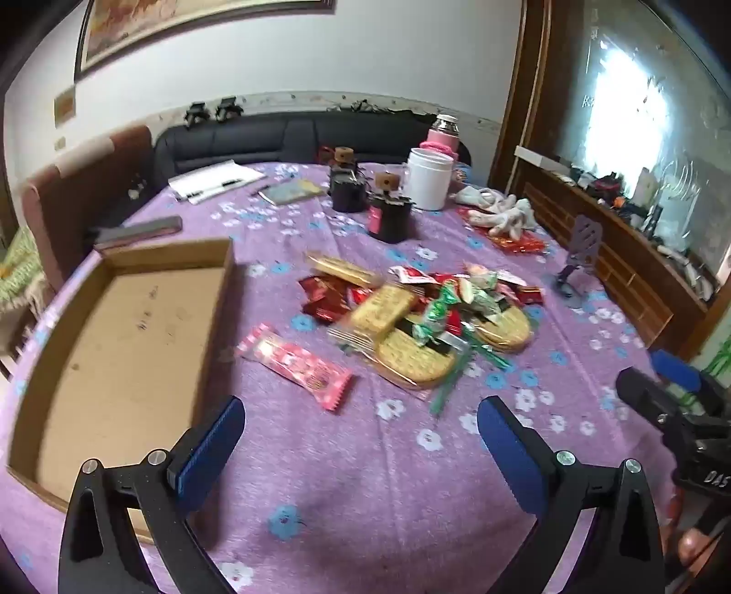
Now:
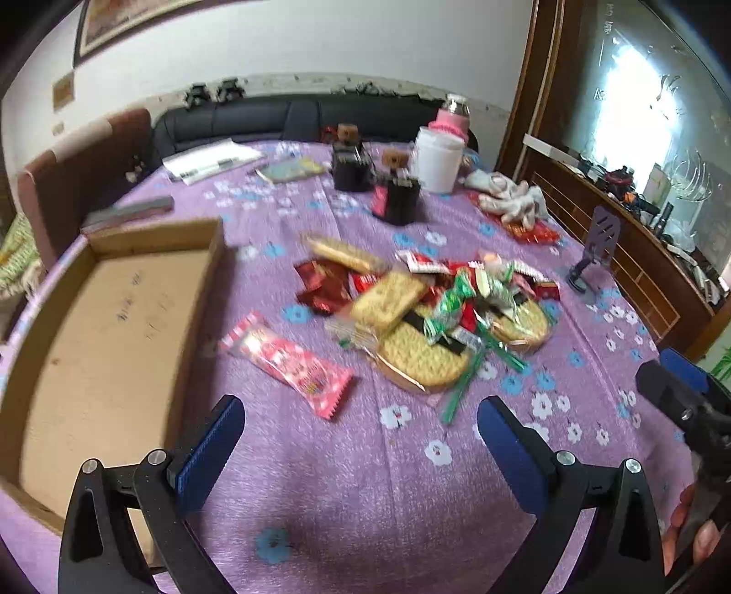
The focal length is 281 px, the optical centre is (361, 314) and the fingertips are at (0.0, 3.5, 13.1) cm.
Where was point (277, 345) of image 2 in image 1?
[286, 350]
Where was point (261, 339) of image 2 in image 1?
[273, 344]
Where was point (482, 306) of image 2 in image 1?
[467, 312]
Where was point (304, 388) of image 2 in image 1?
[310, 384]
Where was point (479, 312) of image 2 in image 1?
[464, 317]
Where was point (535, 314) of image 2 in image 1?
[518, 318]
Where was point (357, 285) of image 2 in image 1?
[355, 297]
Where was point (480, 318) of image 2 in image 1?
[465, 323]
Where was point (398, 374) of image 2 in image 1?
[391, 373]
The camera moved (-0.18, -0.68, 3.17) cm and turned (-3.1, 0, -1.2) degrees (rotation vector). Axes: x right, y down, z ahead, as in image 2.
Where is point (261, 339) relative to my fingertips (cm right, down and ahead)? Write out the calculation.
In image 1: (273, 344)
Lens distortion: small
Without the rotation = (273, 344) rotated by (3.1, 0, 1.2) degrees = (273, 327)
Shift in x = 273 − 261 = 12 px
Pixels from centre = 273 − 361 = -88 px
Depth = (focal length × move right − pixels from centre × move ahead) ÷ shift = (281 × (-0.18) − (-88) × 3.17) ÷ 12 = (-50.58 − (-278.96)) ÷ 12 = 228.38 ÷ 12 = 19.0 cm
Right of the camera ≈ -7.1 cm
Down from the camera ≈ 1.8 cm
From the fingertips = (right, down, depth) − fingertips = (-7.1, 1.8, 19.0) − (0.0, 3.5, 13.1) = (-7.1, -1.7, 5.9) cm
Would closing now pinch that exact spot? no
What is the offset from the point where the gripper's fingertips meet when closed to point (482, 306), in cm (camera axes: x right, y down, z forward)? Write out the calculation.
In image 1: (467, 312)
Lens distortion: too large to triangulate
Depth ≈ 23.7 cm
Right of the camera ≈ 11.0 cm
Down from the camera ≈ -0.8 cm
From the fingertips = (right, down, depth) − fingertips = (11.0, -0.8, 23.7) − (0.0, 3.5, 13.1) = (11.0, -4.3, 10.6) cm
Would closing now pinch that exact spot? no
